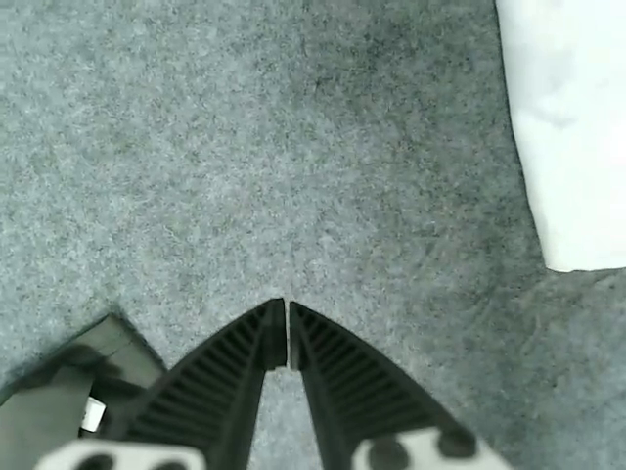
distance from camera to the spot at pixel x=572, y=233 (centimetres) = 22
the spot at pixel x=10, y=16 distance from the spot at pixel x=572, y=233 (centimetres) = 29
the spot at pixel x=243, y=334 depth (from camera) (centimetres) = 11
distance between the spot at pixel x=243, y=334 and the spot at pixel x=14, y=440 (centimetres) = 18
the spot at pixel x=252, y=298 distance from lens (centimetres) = 23
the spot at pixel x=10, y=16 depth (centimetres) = 21
